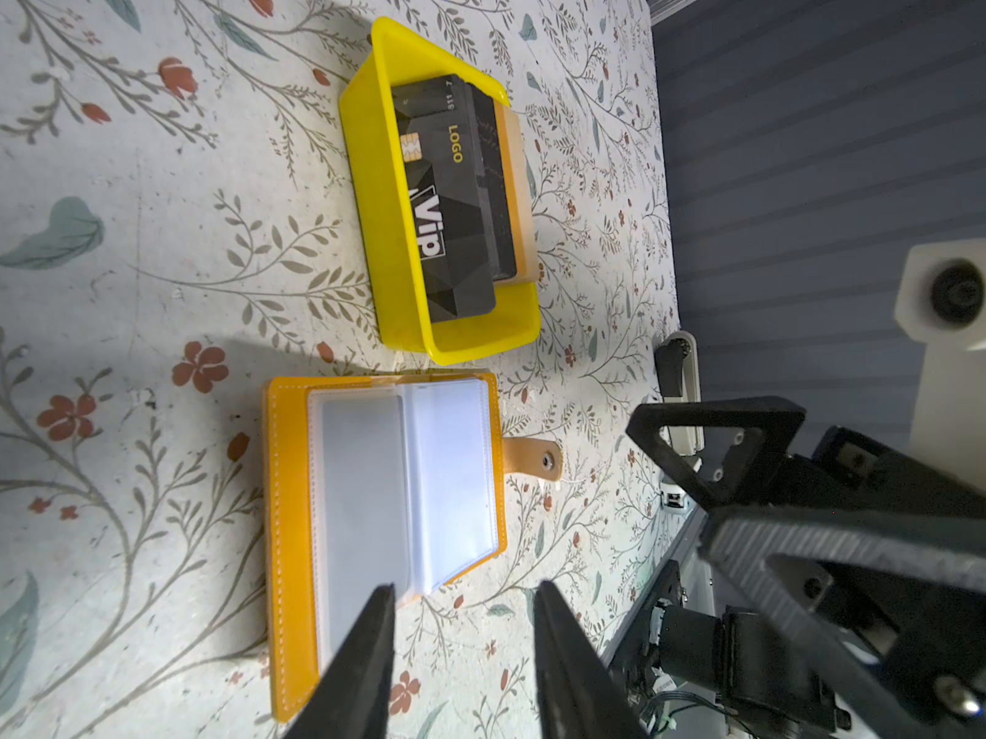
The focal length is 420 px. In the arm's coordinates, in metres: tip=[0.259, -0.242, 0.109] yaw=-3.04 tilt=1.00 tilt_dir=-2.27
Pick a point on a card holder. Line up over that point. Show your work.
Card holder: at (288, 544)
Going straight down, the gripper lands at: (298, 554)
Offset right in the picture ≈ -0.004 m
Offset up in the picture ≈ 0.004 m
Picture right, in the arm's axes = (cos(yaw), sin(yaw)) = (cos(-3.04), sin(-3.04)) = (-0.995, -0.101)
Picture up, in the arm's axes = (-sin(yaw), cos(yaw)) = (0.101, -0.995)
Move = offset right × picture right + offset up × picture up = -0.004 × (-0.995, -0.101) + 0.004 × (0.101, -0.995) = (0.004, -0.004) m
Goal = tip + move = (0.259, -0.242) + (0.004, -0.004) = (0.263, -0.246) m
Length of the move = √(0.004² + (-0.004)²) = 0.006 m
Lined up already (within 0.02 m)? 0.006 < 0.02, so yes
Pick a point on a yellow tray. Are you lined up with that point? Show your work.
Yellow tray: at (365, 191)
Going straight down, the gripper lands at: (298, 554)
Offset right in the picture ≈ 0.026 m
Offset up in the picture ≈ 0.140 m
Picture right, in the arm's axes = (cos(yaw), sin(yaw)) = (cos(-3.04), sin(-3.04)) = (-0.995, -0.101)
Picture up, in the arm's axes = (-sin(yaw), cos(yaw)) = (0.101, -0.995)
Move = offset right × picture right + offset up × picture up = 0.026 × (-0.995, -0.101) + 0.140 × (0.101, -0.995) = (-0.012, -0.142) m
Goal = tip + move = (0.259, -0.242) + (-0.012, -0.142) = (0.247, -0.384) m
Length of the move = √((-0.012)² + (-0.142)²) = 0.143 m
Lined up (within 0.02 m)? 0.143 ≥ 0.02, so no
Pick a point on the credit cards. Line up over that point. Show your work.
Credit cards: at (448, 211)
Going straight down, the gripper lands at: (298, 554)
Offset right in the picture ≈ 0.056 m
Offset up in the picture ≈ 0.134 m
Picture right, in the arm's axes = (cos(yaw), sin(yaw)) = (cos(-3.04), sin(-3.04)) = (-0.995, -0.101)
Picture up, in the arm's axes = (-sin(yaw), cos(yaw)) = (0.101, -0.995)
Move = offset right × picture right + offset up × picture up = 0.056 × (-0.995, -0.101) + 0.134 × (0.101, -0.995) = (-0.042, -0.139) m
Goal = tip + move = (0.259, -0.242) + (-0.042, -0.139) = (0.217, -0.381) m
Length of the move = √((-0.042)² + (-0.139)²) = 0.145 m
Lined up already (within 0.02 m)? 0.145 ≥ 0.02, so no
